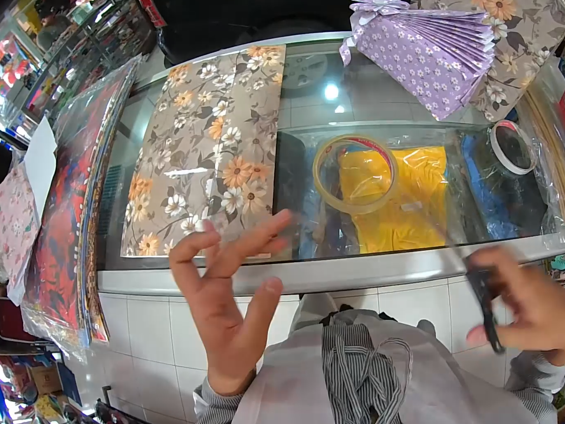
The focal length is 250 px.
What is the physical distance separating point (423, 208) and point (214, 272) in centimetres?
36.6

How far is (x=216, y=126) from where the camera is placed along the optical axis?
11.93 inches

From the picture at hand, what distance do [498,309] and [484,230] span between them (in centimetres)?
23.5

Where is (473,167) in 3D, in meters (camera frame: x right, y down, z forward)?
(0.340, -0.090, 0.359)

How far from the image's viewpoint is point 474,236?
353 millimetres

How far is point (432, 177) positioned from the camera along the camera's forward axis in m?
0.403

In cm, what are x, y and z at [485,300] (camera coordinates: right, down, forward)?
(15.8, 6.8, 14.2)

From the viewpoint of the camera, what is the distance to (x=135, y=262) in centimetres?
26.1

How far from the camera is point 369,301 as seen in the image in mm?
1162

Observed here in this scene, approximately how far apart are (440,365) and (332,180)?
341 millimetres

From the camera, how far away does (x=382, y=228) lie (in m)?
0.390

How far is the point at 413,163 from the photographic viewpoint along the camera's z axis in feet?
1.374

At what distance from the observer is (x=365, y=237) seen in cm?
38.3

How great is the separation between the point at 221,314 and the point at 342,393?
0.133m

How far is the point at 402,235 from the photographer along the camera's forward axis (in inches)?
14.85

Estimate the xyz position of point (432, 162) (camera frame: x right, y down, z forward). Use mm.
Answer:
(271, -98, 400)
